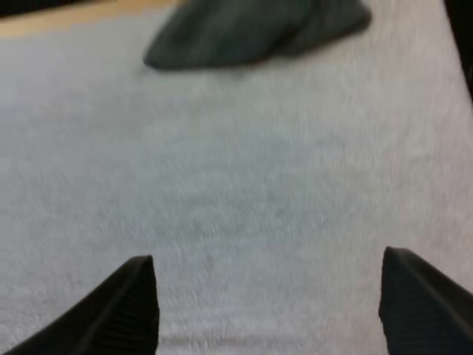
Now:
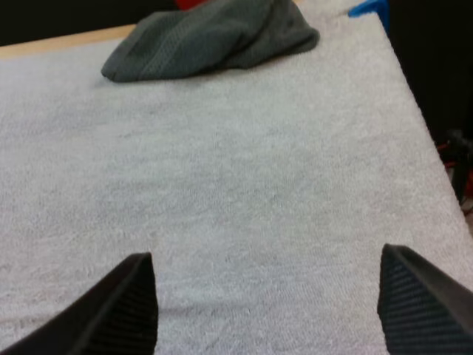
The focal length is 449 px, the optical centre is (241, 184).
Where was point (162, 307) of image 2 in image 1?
[223, 335]
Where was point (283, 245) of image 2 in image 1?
[332, 279]
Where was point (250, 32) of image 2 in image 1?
[297, 21]
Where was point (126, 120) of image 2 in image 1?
[172, 120]
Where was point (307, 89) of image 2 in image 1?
[358, 88]
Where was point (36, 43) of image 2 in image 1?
[69, 10]
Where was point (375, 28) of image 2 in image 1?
[433, 4]
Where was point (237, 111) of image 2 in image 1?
[284, 113]
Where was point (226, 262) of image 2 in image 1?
[278, 292]
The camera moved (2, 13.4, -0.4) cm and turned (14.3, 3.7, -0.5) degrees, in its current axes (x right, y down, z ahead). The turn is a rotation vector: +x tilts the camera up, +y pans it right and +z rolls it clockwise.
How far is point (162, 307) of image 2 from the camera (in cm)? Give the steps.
Match in image 1: (223, 335)
Lens distortion: small
With the camera's turn undone = (223, 335) rotated by (-14.3, -3.7, 0.5) degrees = (187, 475)
Disparity in y = 475 − 307 = 168 px
Pixels from centre = 475 − 184 = 291 px
Depth = (focal length × move down − pixels from centre × move ahead) / disparity = (449 × 13.4 − 291 × (-0.4)) / 168 = (6016.6 − (-116.4)) / 168 = 6133 / 168 = 36.5 cm
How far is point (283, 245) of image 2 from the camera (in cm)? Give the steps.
Match in image 1: (332, 279)
Lens distortion: small
With the camera's turn undone = (332, 279) rotated by (-14.3, -3.7, 0.5) degrees = (307, 404)
Disparity in y = 404 − 245 = 159 px
Pixels from centre = 404 − 184 = 220 px
Depth = (focal length × move down − pixels from centre × move ahead) / disparity = (449 × 13.4 − 220 × (-0.4)) / 159 = (6016.6 − (-88)) / 159 = 6104.6 / 159 = 38.4 cm
